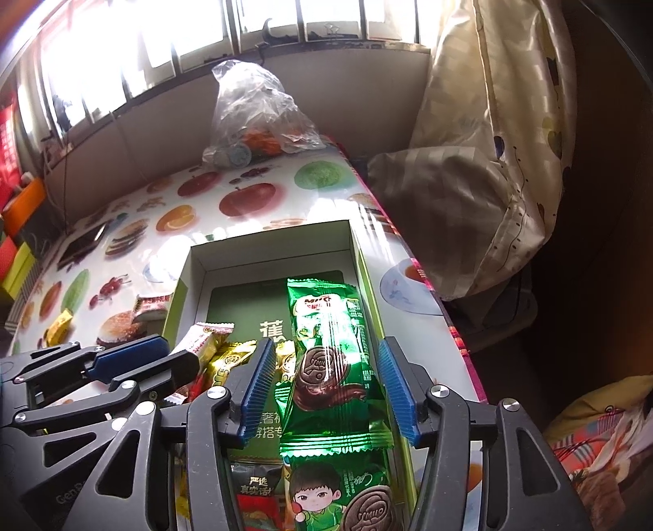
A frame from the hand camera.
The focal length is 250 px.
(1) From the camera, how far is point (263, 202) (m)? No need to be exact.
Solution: 0.31 metres
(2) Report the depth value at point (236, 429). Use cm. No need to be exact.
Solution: 6 centimetres
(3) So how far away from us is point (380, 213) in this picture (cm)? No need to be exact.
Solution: 27 centimetres
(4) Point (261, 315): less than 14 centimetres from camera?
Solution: no
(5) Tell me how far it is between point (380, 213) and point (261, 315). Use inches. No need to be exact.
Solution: 7 inches
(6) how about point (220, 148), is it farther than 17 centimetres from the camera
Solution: yes
